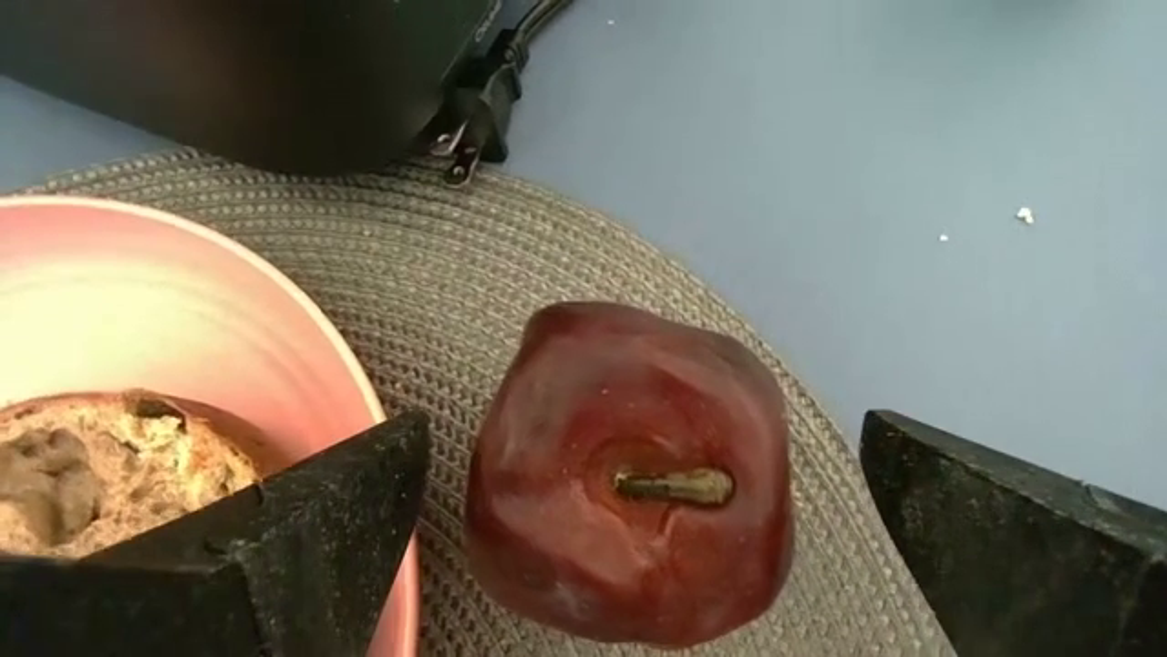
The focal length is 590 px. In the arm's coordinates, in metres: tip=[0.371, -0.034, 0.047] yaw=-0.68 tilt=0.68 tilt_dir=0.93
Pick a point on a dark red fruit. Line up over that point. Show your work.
Dark red fruit: pixel (628, 479)
Going straight down, the gripper lands at: (642, 430)
Offset right in the image: about -0.003 m
Offset up in the image: about -0.010 m
Image right, in the arm's axes = (cos(yaw), sin(yaw)) = (cos(-0.68), sin(-0.68)) = (0.778, -0.629)
Image up, in the arm's axes = (-sin(yaw), cos(yaw)) = (0.629, 0.778)
Move = offset right * image right + offset up * image up = -0.003 * (0.778, -0.629) + (-0.010) * (0.629, 0.778) = (-0.009, -0.006) m
New position = tip + move = (0.371, -0.034) + (-0.009, -0.006) = (0.362, -0.040) m
Distance to move = sqrt((-0.009)^2 + (-0.006)^2) = 0.011 m
Lined up to begin with (within 0.02 m)? 0.011 < 0.02, so yes
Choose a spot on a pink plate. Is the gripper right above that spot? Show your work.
Pink plate: pixel (165, 329)
Going straight down, the gripper lands at: (642, 430)
Offset right in the image: about -0.128 m
Offset up in the image: about 0.033 m
Image right, in the arm's axes = (cos(yaw), sin(yaw)) = (cos(-0.68), sin(-0.68)) = (0.778, -0.629)
Image up, in the arm's axes = (-sin(yaw), cos(yaw)) = (0.629, 0.778)
Move = offset right * image right + offset up * image up = -0.128 * (0.778, -0.629) + 0.033 * (0.629, 0.778) = (-0.079, 0.106) m
New position = tip + move = (0.371, -0.034) + (-0.079, 0.106) = (0.292, 0.072) m
Distance to move = sqrt((-0.079)^2 + 0.106^2) = 0.132 m
Lined up (within 0.02 m)? 0.132 >= 0.02, so no
